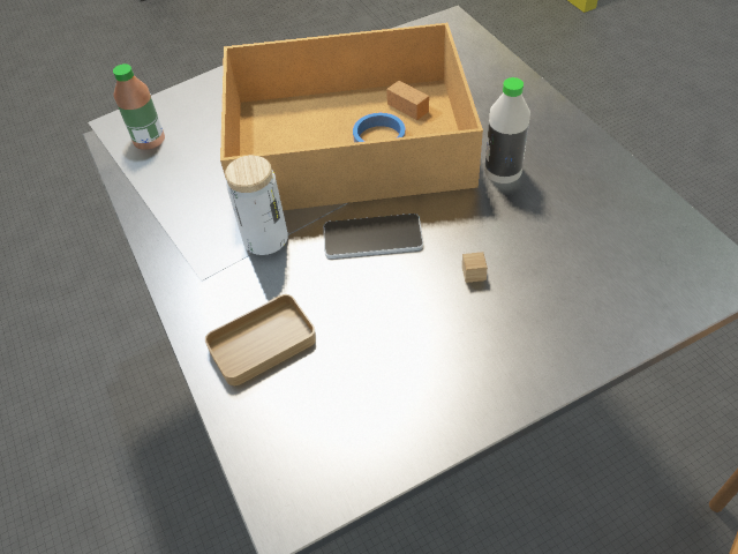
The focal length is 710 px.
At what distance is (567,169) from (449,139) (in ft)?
0.78

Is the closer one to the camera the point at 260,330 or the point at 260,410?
the point at 260,410

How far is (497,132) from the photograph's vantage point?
43.33 inches

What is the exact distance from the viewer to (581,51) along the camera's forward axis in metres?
2.57

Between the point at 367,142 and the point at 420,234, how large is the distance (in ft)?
0.54

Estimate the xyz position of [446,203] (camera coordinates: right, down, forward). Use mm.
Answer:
(127, -119, 1154)

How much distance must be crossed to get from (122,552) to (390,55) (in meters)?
1.17

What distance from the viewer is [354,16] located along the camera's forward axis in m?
2.80

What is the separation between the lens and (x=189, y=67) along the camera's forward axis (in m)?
2.64

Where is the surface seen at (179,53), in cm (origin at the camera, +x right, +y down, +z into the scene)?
(-71.9, -84.6, 270.4)

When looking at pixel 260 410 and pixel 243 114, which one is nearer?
pixel 260 410

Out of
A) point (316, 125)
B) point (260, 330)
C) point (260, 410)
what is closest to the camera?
point (260, 410)

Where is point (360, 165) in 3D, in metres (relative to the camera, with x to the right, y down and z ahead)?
(-0.013, -0.173, 1.105)

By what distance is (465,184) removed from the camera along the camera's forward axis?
1161 mm

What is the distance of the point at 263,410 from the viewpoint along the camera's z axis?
0.94 m

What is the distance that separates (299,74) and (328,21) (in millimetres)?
1607

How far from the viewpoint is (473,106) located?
1114mm

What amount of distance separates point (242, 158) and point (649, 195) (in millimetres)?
648

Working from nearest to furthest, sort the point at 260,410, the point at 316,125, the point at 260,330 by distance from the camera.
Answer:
the point at 260,410 < the point at 260,330 < the point at 316,125

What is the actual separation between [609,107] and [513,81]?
1457 millimetres

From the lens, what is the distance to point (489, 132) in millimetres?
1121

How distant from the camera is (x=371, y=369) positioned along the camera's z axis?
0.97 metres
